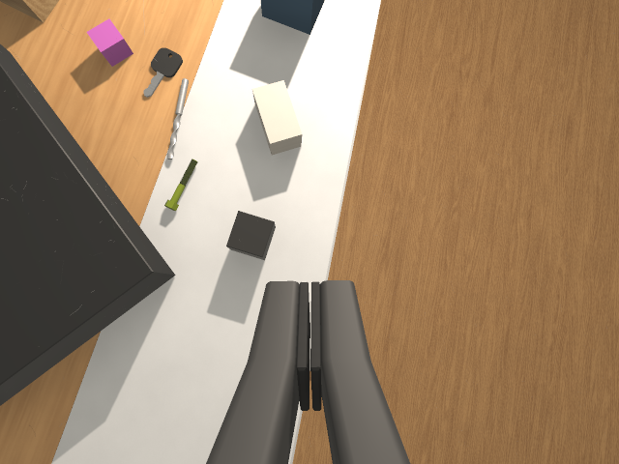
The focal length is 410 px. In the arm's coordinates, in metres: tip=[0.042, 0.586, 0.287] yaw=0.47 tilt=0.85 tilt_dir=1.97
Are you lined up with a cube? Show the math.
Cube: at (250, 235)
Where the gripper would land, going straight down: (296, 296)
Gap right in the picture ≈ -0.035 m
Gap up in the picture ≈ 0.047 m
Picture right, in the arm's axes = (cos(yaw), sin(yaw)) = (cos(0.47), sin(0.47)) = (0.892, 0.453)
Picture up, in the arm's axes = (-sin(yaw), cos(yaw)) = (-0.453, 0.892)
Move = gap right * picture right + gap up * picture up = -0.035 * (0.892, 0.453) + 0.047 * (-0.453, 0.892) = (-0.053, 0.026) m
New position = tip + move = (0.042, 0.586) + (-0.053, 0.026) = (-0.011, 0.612) m
Distance to move = sqrt((-0.053)^2 + 0.026^2) = 0.059 m
Lined up (within 0.02 m)? 0.059 >= 0.02, so no
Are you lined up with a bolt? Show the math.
Bolt: at (181, 187)
Where the gripper would land, going straight down: (296, 296)
Gap right in the picture ≈ -0.094 m
Gap up in the picture ≈ 0.090 m
Picture right, in the arm's axes = (cos(yaw), sin(yaw)) = (cos(0.47), sin(0.47)) = (0.892, 0.453)
Picture up, in the arm's axes = (-sin(yaw), cos(yaw)) = (-0.453, 0.892)
Move = gap right * picture right + gap up * picture up = -0.094 * (0.892, 0.453) + 0.090 * (-0.453, 0.892) = (-0.125, 0.038) m
New position = tip + move = (0.042, 0.586) + (-0.125, 0.038) = (-0.083, 0.624) m
Distance to move = sqrt((-0.125)^2 + 0.038^2) = 0.131 m
Lined up (within 0.02 m)? 0.131 >= 0.02, so no
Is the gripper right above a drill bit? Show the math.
Drill bit: at (177, 118)
Where the gripper would land, going straight down: (296, 296)
Gap right in the picture ≈ -0.100 m
Gap up in the picture ≈ 0.152 m
Picture right, in the arm's axes = (cos(yaw), sin(yaw)) = (cos(0.47), sin(0.47)) = (0.892, 0.453)
Picture up, in the arm's axes = (-sin(yaw), cos(yaw)) = (-0.453, 0.892)
Move = gap right * picture right + gap up * picture up = -0.100 * (0.892, 0.453) + 0.152 * (-0.453, 0.892) = (-0.158, 0.090) m
New position = tip + move = (0.042, 0.586) + (-0.158, 0.090) = (-0.116, 0.676) m
Distance to move = sqrt((-0.158)^2 + 0.090^2) = 0.182 m
Lined up (within 0.02 m)? 0.182 >= 0.02, so no
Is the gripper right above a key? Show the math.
Key: at (163, 68)
Where the gripper would land, going straight down: (296, 296)
Gap right in the picture ≈ -0.113 m
Gap up in the picture ≈ 0.199 m
Picture right, in the arm's axes = (cos(yaw), sin(yaw)) = (cos(0.47), sin(0.47)) = (0.892, 0.453)
Picture up, in the arm's axes = (-sin(yaw), cos(yaw)) = (-0.453, 0.892)
Move = gap right * picture right + gap up * picture up = -0.113 * (0.892, 0.453) + 0.199 * (-0.453, 0.892) = (-0.191, 0.126) m
New position = tip + move = (0.042, 0.586) + (-0.191, 0.126) = (-0.149, 0.712) m
Distance to move = sqrt((-0.191)^2 + 0.126^2) = 0.229 m
Lined up (within 0.02 m)? 0.229 >= 0.02, so no
